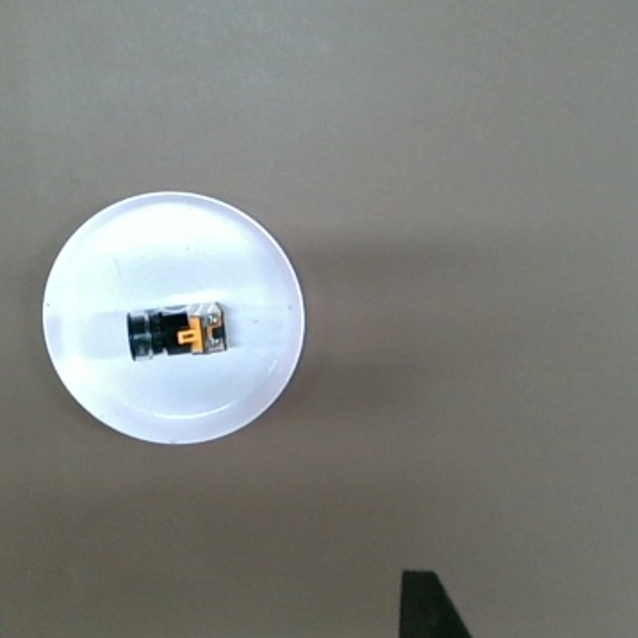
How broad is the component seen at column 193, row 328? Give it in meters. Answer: Approximately 0.032 meters.
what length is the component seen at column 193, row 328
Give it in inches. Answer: Estimated 2.6 inches.
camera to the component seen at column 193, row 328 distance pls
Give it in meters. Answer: 0.478 meters, roughly.
